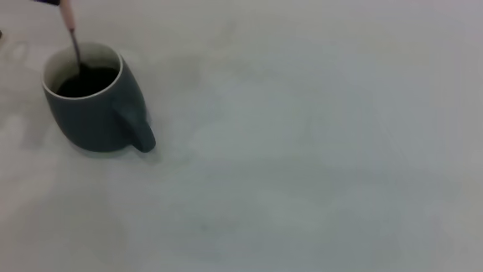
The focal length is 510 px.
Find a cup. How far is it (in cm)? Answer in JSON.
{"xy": [92, 122], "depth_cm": 52.5}
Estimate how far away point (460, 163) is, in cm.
56.9
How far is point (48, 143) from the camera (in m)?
0.58
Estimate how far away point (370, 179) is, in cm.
55.9
